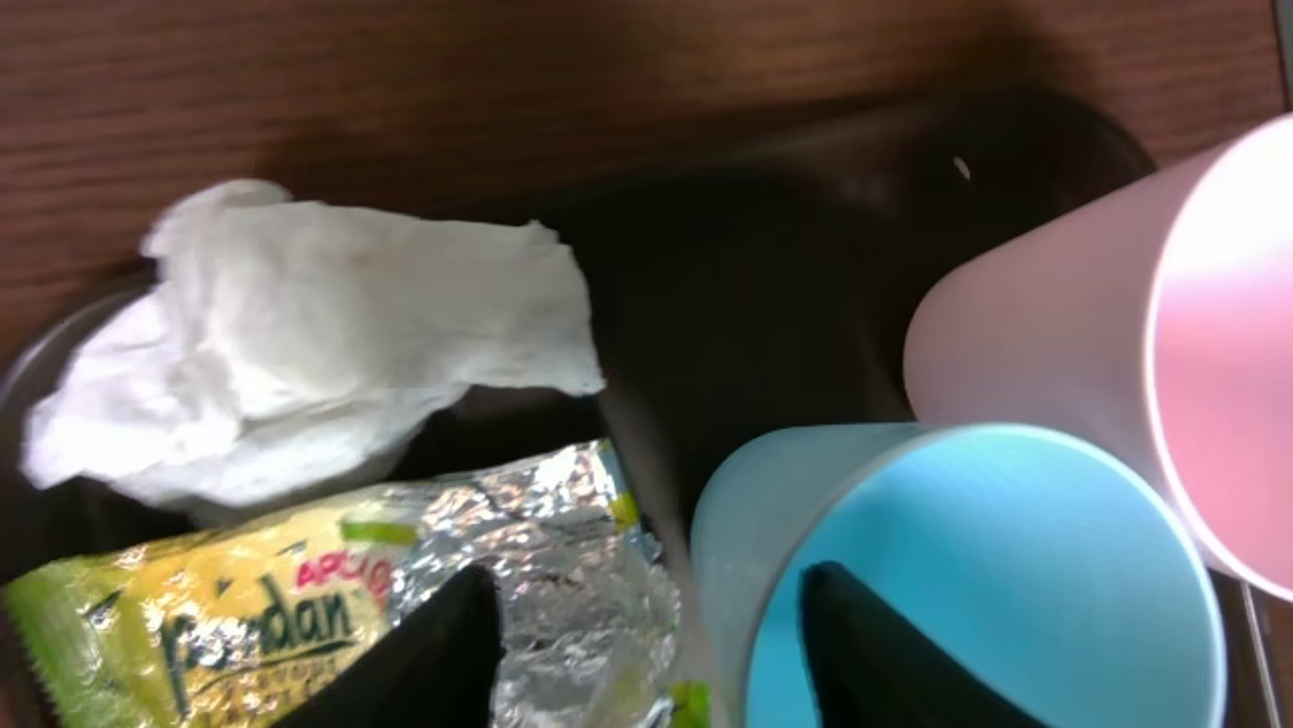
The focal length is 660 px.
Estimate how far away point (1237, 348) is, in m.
0.13
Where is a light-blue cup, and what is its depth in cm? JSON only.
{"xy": [1007, 534], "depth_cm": 12.6}
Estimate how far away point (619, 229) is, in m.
0.17
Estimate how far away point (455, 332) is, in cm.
14.2
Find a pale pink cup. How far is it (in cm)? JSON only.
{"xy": [1106, 332], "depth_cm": 9.9}
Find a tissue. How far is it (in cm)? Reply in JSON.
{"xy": [326, 320], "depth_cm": 12.9}
